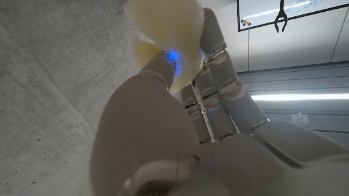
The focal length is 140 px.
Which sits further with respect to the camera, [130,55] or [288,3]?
[288,3]

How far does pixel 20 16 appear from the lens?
23.89 inches

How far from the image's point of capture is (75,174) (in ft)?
2.41

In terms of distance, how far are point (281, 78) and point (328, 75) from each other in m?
0.42

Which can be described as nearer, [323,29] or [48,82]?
[48,82]

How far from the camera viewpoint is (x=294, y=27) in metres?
1.78

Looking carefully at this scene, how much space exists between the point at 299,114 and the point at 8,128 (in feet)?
6.90

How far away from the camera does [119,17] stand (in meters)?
1.13

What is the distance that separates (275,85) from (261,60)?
42.4 cm

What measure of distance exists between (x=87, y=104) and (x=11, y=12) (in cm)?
48.5

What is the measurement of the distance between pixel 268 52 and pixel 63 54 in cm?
230.0

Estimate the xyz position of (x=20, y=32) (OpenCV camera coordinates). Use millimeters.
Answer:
(-698, -270, 601)

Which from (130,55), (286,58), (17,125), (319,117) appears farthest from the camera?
(286,58)

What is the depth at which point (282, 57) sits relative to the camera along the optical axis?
1998 mm

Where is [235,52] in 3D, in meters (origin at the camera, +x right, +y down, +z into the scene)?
(0.894, -0.613, 2.175)

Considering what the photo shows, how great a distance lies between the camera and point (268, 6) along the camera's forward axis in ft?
5.24

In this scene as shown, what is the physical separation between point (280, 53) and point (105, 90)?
7.245ft

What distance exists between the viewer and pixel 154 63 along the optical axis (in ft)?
0.31

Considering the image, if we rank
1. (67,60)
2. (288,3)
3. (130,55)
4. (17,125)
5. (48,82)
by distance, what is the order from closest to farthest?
(17,125) < (48,82) < (67,60) < (130,55) < (288,3)

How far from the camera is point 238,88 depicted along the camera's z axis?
0.10 meters

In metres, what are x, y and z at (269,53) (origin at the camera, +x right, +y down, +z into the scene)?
(1.291, -0.546, 2.026)

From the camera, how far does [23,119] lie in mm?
578

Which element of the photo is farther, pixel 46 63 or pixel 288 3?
pixel 288 3
